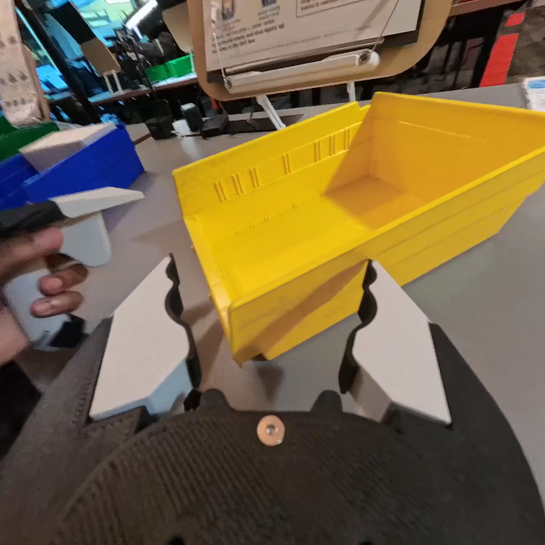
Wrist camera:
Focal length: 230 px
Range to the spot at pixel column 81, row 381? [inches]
2.5
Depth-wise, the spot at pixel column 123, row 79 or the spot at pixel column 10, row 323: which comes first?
spot at pixel column 10, row 323
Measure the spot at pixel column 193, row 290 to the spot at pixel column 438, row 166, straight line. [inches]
12.2
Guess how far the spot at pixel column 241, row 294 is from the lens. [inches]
9.6
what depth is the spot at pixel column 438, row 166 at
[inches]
10.0
